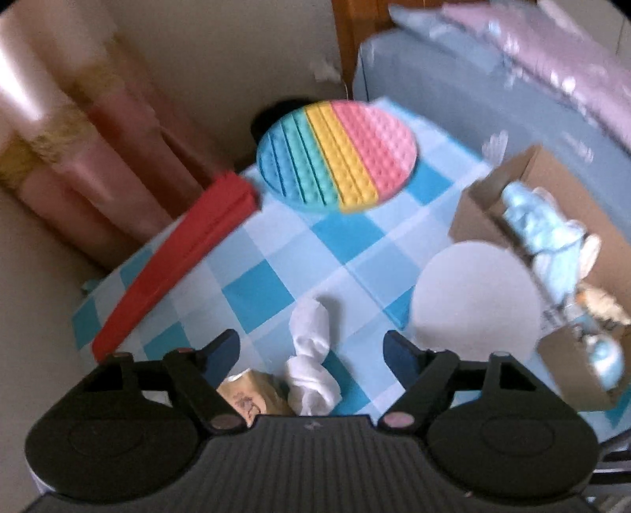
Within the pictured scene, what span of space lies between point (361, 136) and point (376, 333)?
241 mm

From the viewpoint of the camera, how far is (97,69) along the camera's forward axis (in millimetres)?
253

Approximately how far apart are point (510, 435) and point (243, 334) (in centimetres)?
24.5

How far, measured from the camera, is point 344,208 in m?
0.297

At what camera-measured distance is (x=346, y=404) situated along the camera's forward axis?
0.219m

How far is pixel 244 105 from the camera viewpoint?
92.6 cm

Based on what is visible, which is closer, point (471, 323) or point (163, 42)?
point (471, 323)

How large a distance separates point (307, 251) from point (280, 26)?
36.20 inches

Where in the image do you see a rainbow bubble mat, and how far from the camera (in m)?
[335, 154], 0.332 m

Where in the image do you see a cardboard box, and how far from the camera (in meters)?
(560, 221), 0.185 meters

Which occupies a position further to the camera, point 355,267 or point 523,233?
point 355,267

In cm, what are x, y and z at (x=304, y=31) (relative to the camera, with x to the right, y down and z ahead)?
(-2.9, -82.9, 80.3)

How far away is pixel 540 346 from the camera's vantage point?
7.39 inches

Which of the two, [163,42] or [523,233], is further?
[163,42]

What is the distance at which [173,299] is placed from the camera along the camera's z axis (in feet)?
0.957

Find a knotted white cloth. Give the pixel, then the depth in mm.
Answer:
[312, 355], 219 mm

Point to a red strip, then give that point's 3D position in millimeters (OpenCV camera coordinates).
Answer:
(174, 264), at (-151, 0, 296)

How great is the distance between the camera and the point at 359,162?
12.58 inches

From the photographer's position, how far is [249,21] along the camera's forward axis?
682mm

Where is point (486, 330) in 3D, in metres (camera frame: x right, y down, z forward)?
(0.110, 0.042, 0.160)

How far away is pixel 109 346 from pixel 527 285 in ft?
1.330
